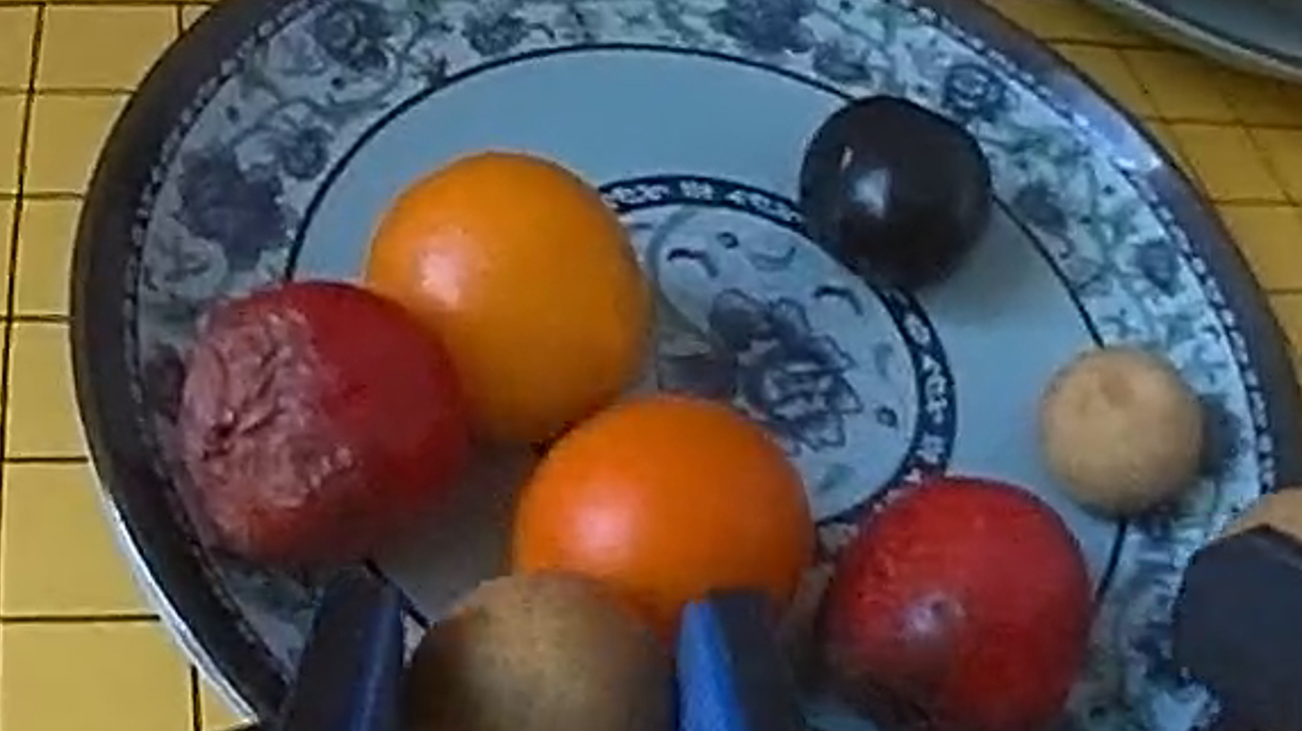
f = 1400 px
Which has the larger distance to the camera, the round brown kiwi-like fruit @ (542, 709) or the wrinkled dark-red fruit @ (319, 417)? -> wrinkled dark-red fruit
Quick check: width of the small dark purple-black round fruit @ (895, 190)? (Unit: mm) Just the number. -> 29
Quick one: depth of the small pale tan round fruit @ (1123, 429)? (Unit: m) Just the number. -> 0.173
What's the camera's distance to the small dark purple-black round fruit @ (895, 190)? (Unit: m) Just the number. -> 0.193
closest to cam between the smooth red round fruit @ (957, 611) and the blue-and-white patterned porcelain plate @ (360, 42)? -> smooth red round fruit
